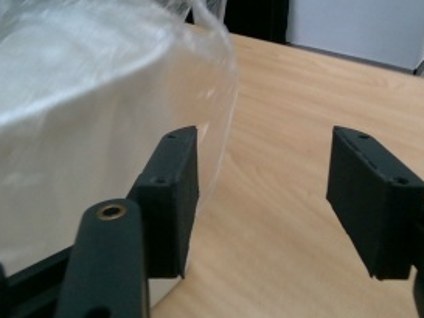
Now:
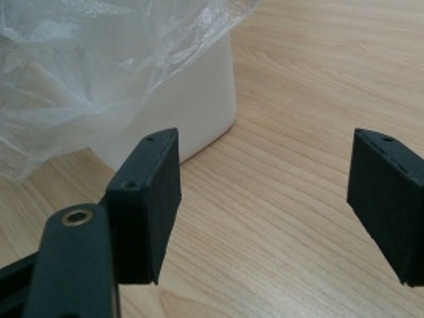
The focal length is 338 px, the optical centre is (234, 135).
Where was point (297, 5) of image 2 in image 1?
[268, 82]
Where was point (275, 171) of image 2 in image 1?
out of view
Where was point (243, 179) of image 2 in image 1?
out of view
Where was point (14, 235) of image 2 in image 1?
out of view
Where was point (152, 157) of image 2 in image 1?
on the gripper
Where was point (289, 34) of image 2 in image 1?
[258, 126]
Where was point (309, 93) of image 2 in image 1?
[275, 223]
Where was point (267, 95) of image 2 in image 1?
[228, 222]
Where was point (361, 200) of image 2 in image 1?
on the gripper
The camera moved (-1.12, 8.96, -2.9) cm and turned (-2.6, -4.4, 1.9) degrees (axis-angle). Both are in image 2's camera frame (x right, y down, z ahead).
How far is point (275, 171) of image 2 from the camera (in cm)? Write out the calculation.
Match in image 1: out of view, so can't triangulate
Estimated depth ≈ 21.7 cm
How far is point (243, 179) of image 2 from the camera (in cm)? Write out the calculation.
Match in image 1: out of view, so can't triangulate
Estimated depth ≈ 21.6 cm
